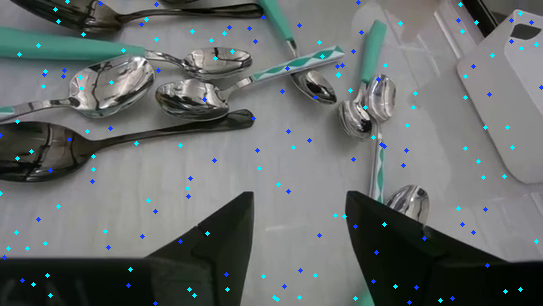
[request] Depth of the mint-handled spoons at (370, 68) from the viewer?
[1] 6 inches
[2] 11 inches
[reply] [2]
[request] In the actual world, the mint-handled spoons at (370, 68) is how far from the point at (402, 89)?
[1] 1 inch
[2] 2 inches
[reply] [2]
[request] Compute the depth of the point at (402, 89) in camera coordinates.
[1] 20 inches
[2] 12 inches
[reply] [2]
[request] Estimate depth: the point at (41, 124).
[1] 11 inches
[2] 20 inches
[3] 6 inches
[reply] [3]
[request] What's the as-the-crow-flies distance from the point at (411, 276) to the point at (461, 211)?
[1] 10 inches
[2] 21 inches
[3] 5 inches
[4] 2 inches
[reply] [1]
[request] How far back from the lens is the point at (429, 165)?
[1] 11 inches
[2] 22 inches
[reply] [1]
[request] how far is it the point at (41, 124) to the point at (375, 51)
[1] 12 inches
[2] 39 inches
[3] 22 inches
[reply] [1]
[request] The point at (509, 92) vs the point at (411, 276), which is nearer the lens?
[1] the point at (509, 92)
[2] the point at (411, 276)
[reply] [2]
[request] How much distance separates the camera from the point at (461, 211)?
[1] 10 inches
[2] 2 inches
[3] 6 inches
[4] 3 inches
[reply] [1]
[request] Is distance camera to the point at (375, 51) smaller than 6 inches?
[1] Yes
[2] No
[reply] [2]
